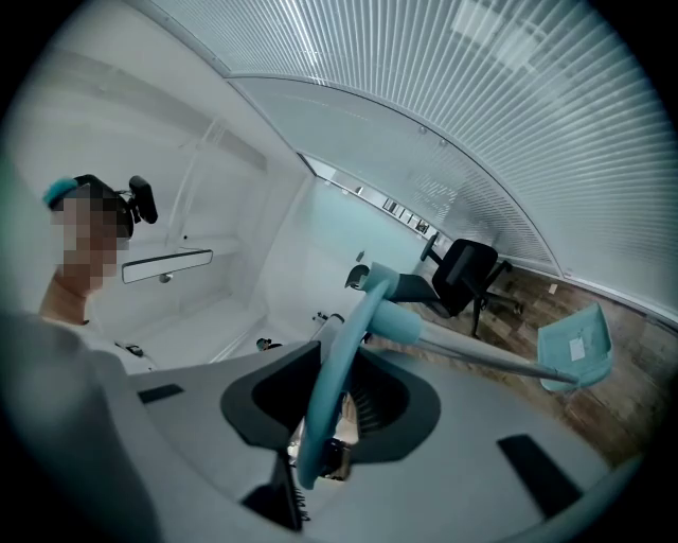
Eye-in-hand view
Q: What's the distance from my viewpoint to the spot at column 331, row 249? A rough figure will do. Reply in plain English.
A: Roughly 2.7 m from the viewpoint.
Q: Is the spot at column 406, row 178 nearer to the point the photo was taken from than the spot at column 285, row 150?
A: yes
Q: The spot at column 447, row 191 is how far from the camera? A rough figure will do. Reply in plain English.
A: 0.8 m or so.
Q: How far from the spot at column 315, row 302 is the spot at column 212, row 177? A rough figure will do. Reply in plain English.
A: My estimate is 2.7 m.
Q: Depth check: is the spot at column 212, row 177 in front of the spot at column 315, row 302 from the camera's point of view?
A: yes
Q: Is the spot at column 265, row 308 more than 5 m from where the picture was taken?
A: no
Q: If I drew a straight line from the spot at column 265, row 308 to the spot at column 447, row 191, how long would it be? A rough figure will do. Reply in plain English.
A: Best guess: 3.4 m.
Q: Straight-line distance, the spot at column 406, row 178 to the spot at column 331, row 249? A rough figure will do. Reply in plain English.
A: 1.8 m or so.
